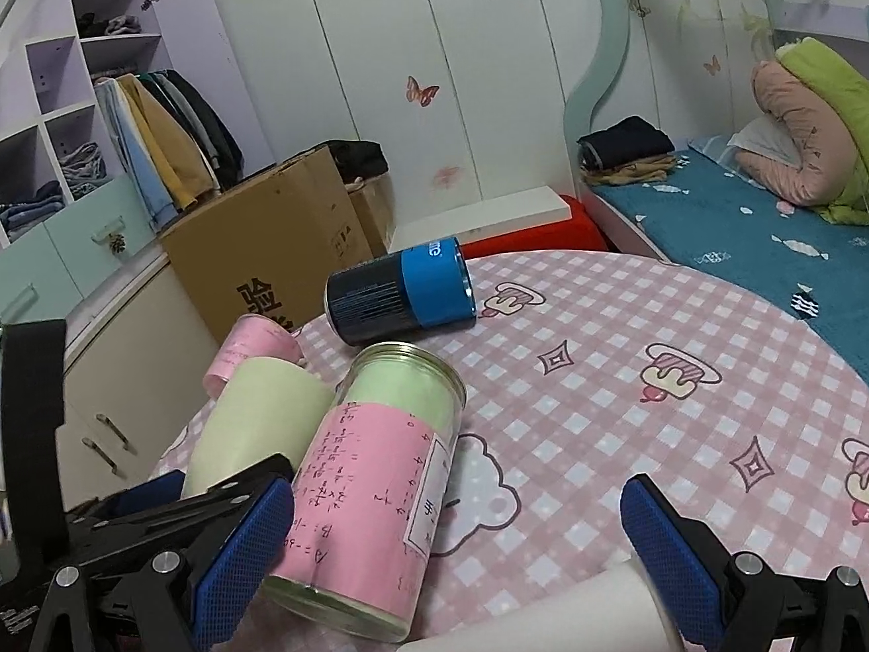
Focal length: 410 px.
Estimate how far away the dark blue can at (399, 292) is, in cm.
31.3
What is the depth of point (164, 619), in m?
0.047
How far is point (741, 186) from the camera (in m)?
1.031
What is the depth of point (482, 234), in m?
1.304
